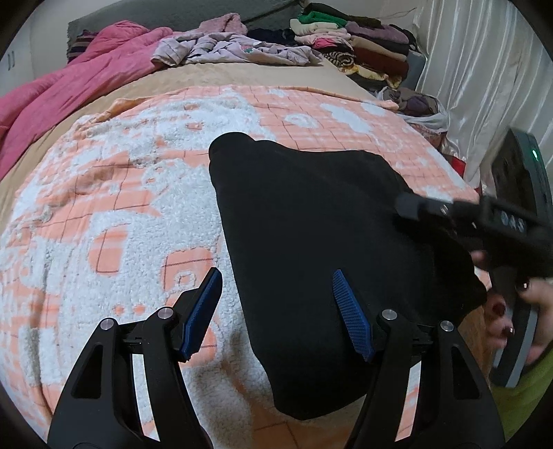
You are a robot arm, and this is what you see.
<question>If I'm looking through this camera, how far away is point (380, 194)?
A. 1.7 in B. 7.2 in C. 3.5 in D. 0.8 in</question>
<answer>B.</answer>
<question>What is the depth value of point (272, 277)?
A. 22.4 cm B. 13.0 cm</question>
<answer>B.</answer>
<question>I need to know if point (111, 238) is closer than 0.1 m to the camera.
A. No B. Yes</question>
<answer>A.</answer>
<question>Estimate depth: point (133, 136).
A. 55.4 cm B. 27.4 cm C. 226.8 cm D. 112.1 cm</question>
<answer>B.</answer>
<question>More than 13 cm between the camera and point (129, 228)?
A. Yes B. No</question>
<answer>A.</answer>
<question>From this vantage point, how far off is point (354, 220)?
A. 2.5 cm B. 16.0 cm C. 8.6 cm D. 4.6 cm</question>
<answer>B.</answer>
